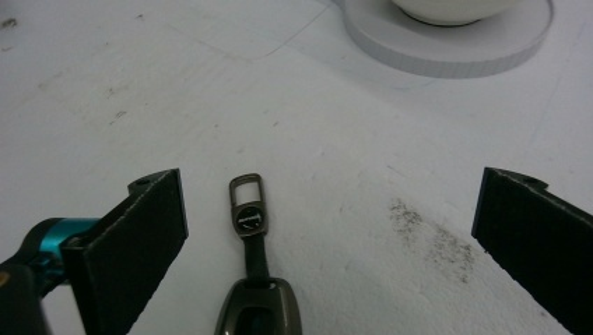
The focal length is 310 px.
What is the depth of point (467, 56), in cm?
22.3
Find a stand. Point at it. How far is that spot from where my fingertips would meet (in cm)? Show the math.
Where the fingertips would meet: at (320, 184), depth ≈ 11.2 cm
Stand: at (446, 42), depth ≈ 23.3 cm
Ahead = object depth − fingertip depth = 23.3 − 11.2 = 12.1 cm
Right of the fingertips ≈ 10.8 cm
Down from the fingertips ≈ -10.3 cm
Distance = √(ahead² + right² + down²) = √(12.1² + 10.8² + (-10.3)²) = 19.2 cm
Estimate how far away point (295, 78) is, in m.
0.244
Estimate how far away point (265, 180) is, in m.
0.194
